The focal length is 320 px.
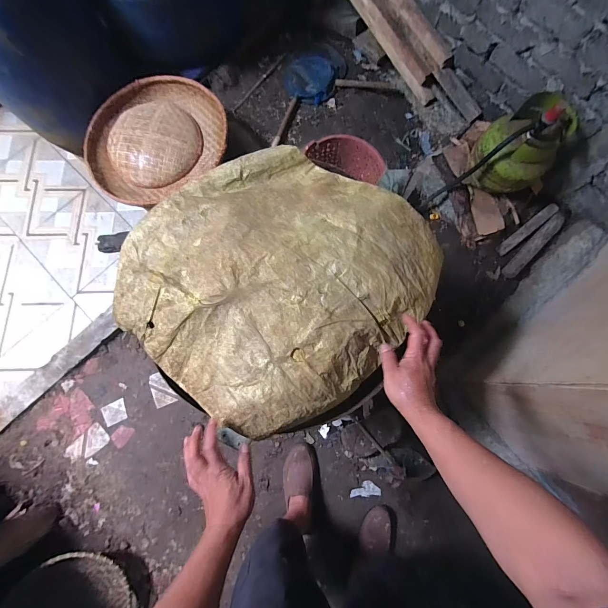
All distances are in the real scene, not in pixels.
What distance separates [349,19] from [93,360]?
6.070 ft

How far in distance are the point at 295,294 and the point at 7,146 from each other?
1.96m

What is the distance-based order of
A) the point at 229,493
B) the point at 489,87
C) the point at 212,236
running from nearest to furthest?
the point at 229,493 < the point at 212,236 < the point at 489,87

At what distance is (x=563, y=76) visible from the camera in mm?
1059

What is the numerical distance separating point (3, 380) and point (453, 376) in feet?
6.08

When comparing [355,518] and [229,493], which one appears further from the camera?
[355,518]

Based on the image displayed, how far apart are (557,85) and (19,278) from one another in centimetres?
227.0

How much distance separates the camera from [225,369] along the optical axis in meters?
0.57

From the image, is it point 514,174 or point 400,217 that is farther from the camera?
point 514,174

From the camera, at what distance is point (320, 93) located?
1.45 meters

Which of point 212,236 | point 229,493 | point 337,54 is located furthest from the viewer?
point 337,54

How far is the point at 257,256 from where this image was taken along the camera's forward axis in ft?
1.87

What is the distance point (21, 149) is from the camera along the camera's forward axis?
1.59 m

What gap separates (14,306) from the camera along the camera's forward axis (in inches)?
56.10

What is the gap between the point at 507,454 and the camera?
1.16 meters

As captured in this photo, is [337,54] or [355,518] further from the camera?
[337,54]

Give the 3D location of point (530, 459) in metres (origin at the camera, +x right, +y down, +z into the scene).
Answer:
(0.767, 0.527, 1.086)

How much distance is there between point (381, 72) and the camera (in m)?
1.50

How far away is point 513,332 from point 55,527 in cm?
177.8

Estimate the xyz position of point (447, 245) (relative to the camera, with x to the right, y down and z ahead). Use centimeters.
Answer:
(58.0, -23.6, 129.8)

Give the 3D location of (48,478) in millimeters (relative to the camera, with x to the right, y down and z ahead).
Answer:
(-918, 626, 1152)

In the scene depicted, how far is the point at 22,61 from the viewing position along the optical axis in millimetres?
1053

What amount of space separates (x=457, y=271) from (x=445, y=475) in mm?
1050
